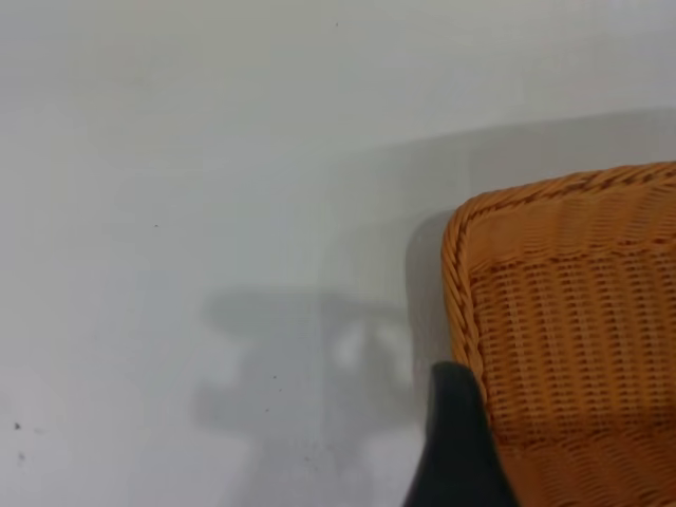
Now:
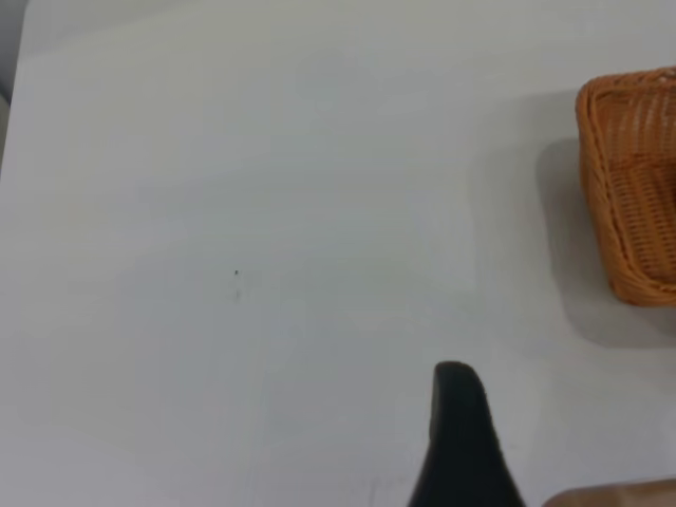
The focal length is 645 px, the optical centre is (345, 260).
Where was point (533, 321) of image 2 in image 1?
[382, 490]
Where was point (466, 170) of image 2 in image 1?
[313, 262]
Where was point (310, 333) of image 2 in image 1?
out of view
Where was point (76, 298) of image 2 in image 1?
out of view
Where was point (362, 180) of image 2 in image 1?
[171, 278]
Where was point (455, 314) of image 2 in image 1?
[286, 484]
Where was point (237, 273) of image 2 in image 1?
out of view
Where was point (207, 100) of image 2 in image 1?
out of view
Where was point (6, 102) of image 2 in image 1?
out of view
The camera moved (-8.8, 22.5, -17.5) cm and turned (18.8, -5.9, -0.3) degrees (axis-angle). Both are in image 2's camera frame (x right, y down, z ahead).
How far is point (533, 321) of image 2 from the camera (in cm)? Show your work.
Same point in image 1: (382, 490)
Lens distortion: small
With the camera's turn undone = (382, 490) rotated by (-18.8, 5.9, 0.3) degrees = (462, 778)
Disparity in y = 778 − 321 = 457 px
Pixels from centre = 778 − 260 = 518 px
Depth = (focal length × move down − pixels from centre × move ahead) / disparity = (645 × 22.5 − 518 × (-17.5)) / 457 = (14512.5 − (-9065)) / 457 = 23577.5 / 457 = 51.6 cm
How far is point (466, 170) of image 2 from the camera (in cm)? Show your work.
Same point in image 1: (313, 262)
Lens distortion: small
With the camera's turn undone = (313, 262) rotated by (-18.8, 5.9, 0.3) degrees = (380, 482)
Disparity in y = 482 − 170 = 312 px
Pixels from centre = 482 − 260 = 222 px
Depth = (focal length × move down − pixels from centre × move ahead) / disparity = (645 × 22.5 − 222 × (-17.5)) / 312 = (14512.5 − (-3885)) / 312 = 18397.5 / 312 = 59.0 cm
